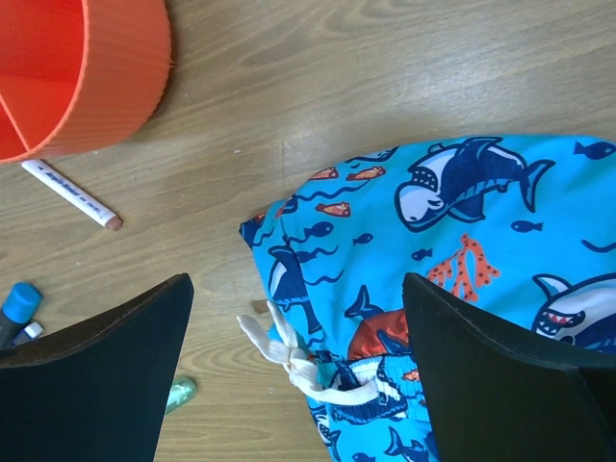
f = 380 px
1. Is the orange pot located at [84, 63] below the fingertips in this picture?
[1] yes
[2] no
[2]
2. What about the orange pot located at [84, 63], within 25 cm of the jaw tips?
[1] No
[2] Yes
[2]
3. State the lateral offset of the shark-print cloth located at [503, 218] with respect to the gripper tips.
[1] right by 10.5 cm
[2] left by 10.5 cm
[1]
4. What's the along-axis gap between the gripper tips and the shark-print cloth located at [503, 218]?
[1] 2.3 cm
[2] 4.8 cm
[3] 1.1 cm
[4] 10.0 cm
[2]
